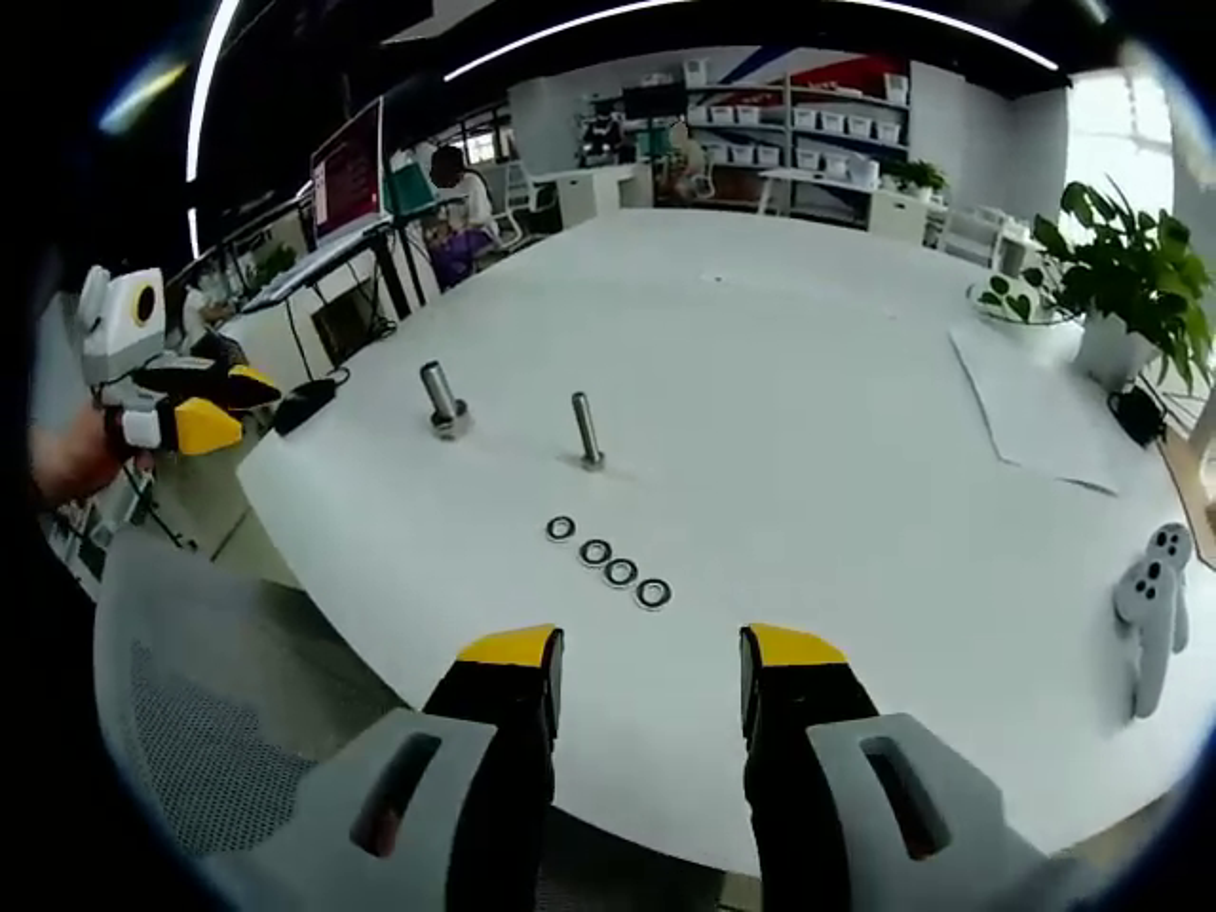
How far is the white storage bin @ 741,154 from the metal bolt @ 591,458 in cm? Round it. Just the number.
523
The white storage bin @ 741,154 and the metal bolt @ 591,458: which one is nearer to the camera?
metal bolt
